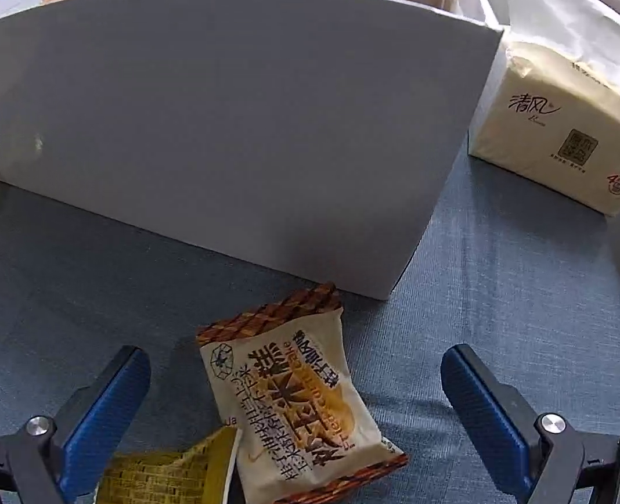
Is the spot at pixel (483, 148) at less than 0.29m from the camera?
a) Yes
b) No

a

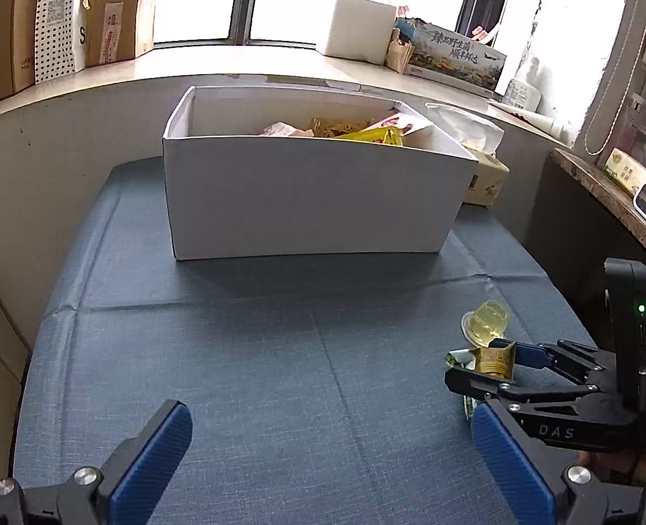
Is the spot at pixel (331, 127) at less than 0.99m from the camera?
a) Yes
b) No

a

